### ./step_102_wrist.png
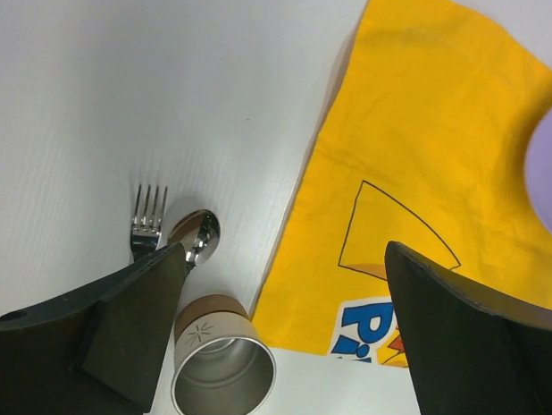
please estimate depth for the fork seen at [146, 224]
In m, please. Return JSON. {"estimate_m": 0.29}
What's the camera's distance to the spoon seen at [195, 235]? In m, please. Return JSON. {"estimate_m": 0.28}
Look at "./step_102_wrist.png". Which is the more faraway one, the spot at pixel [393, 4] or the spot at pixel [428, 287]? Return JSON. {"estimate": "spot at pixel [393, 4]"}
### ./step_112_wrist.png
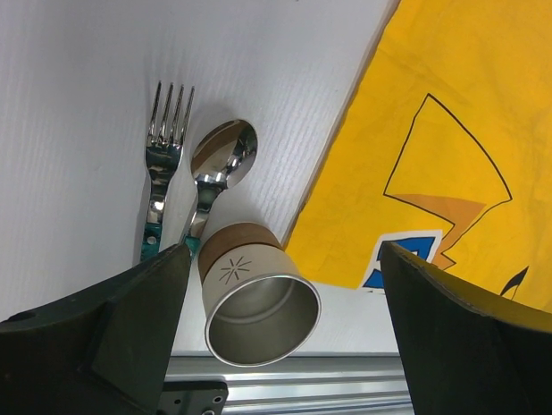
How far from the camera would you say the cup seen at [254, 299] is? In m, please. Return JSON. {"estimate_m": 0.29}
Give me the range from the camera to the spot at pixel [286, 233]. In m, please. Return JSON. {"estimate_m": 0.30}
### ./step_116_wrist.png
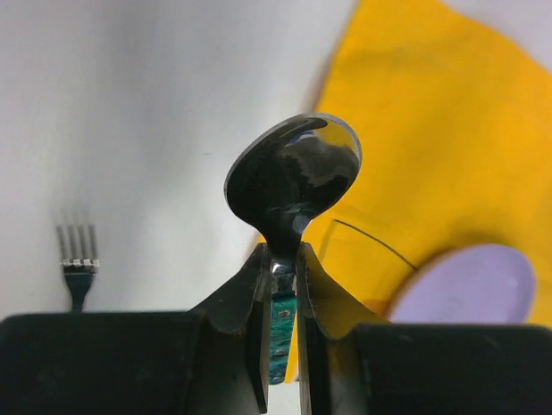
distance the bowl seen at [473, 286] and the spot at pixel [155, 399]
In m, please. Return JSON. {"estimate_m": 0.44}
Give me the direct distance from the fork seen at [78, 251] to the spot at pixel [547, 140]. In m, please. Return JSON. {"estimate_m": 0.44}
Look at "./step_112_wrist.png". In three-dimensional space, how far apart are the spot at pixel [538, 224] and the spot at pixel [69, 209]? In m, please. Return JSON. {"estimate_m": 0.48}
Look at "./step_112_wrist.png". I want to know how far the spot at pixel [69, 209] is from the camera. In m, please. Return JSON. {"estimate_m": 0.23}
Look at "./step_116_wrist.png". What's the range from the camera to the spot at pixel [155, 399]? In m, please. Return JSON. {"estimate_m": 0.03}
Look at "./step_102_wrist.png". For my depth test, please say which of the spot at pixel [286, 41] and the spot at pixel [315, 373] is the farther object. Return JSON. {"estimate": "spot at pixel [315, 373]"}
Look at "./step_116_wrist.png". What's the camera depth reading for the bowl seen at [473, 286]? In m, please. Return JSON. {"estimate_m": 0.39}
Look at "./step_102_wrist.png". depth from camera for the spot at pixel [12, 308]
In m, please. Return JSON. {"estimate_m": 0.27}
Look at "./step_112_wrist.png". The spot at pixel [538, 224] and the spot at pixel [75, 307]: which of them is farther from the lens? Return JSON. {"estimate": "spot at pixel [538, 224]"}
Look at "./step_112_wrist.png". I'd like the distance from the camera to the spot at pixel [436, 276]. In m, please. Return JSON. {"estimate_m": 0.10}
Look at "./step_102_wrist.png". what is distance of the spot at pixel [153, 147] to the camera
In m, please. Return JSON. {"estimate_m": 0.28}
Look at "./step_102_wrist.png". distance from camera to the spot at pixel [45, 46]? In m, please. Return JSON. {"estimate_m": 0.24}
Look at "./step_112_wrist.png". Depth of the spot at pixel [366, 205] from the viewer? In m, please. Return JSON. {"estimate_m": 0.31}
